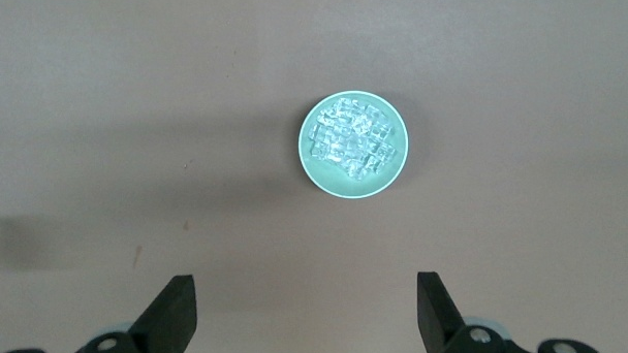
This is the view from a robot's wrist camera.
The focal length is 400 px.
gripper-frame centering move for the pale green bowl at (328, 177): 9 millimetres to the right and 32 millimetres down
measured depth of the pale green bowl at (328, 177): 514 millimetres
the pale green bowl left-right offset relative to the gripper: 9 millimetres to the right
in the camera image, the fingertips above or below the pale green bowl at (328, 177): below
